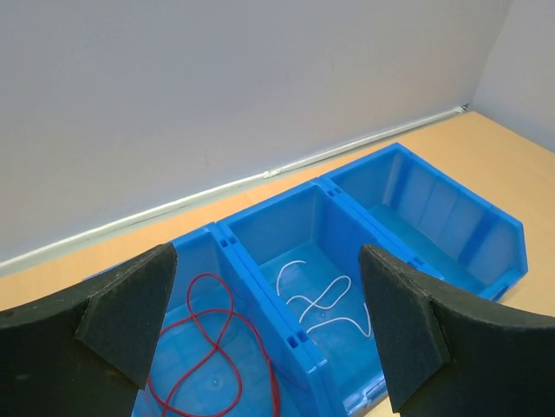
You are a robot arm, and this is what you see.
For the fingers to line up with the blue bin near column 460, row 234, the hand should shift 25.4 cm right.
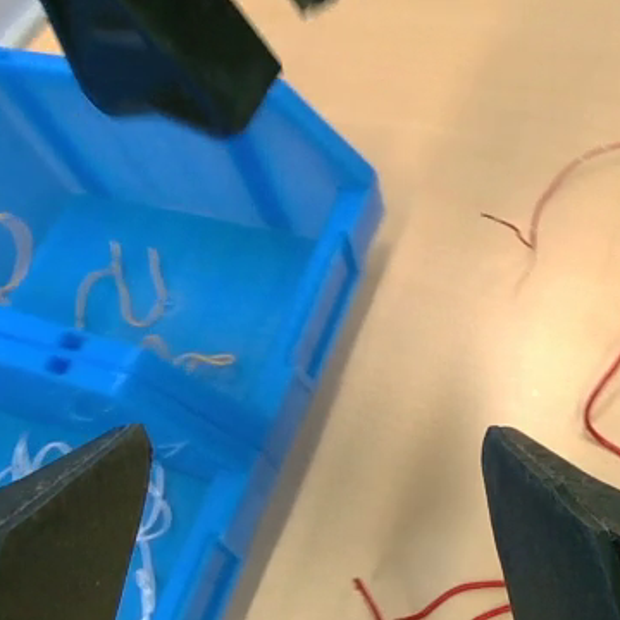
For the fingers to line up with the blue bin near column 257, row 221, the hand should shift 4.2 cm left.
